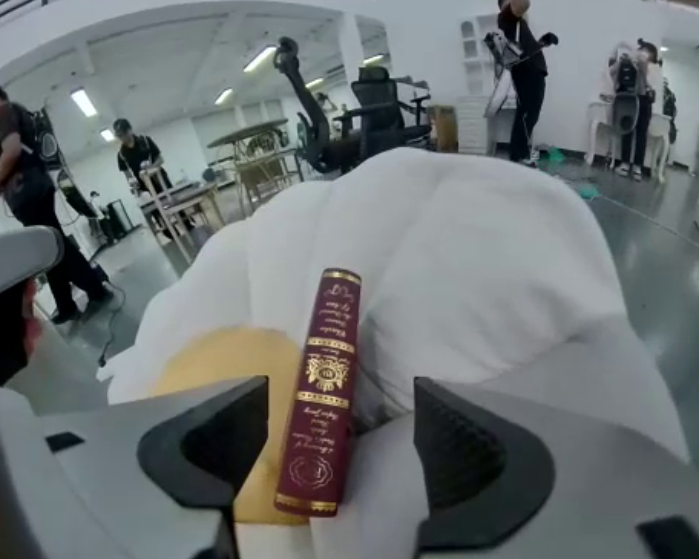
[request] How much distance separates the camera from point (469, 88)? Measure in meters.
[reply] The z-distance from the camera to point (469, 88) is 2.39 m.
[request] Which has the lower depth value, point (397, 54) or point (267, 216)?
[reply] For point (397, 54) versus point (267, 216), closer to the camera is point (267, 216).
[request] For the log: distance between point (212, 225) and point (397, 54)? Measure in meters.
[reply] The Euclidean distance from point (212, 225) to point (397, 54) measures 3.83 m.
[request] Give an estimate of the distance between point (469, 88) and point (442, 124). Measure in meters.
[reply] The actual distance between point (469, 88) and point (442, 124) is close to 0.68 m.
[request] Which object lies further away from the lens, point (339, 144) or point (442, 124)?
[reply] From the camera's viewpoint, the farther of point (339, 144) and point (442, 124) is point (442, 124).
